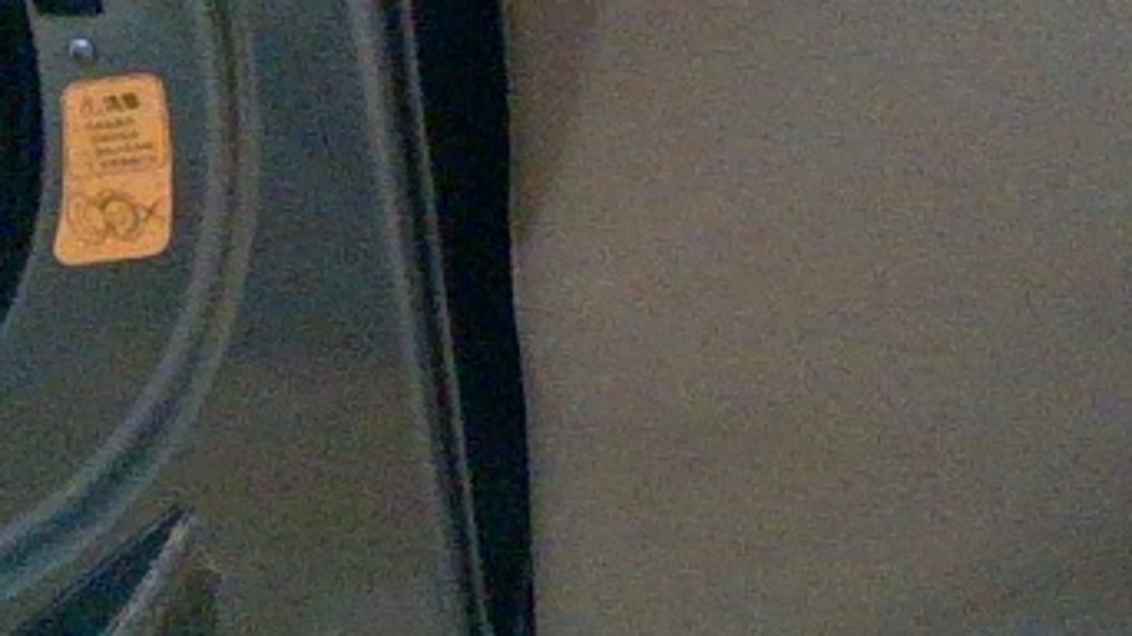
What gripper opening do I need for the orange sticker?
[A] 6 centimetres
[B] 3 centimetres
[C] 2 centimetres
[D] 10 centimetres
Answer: [B] 3 centimetres
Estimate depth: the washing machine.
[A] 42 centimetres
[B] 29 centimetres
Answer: [A] 42 centimetres
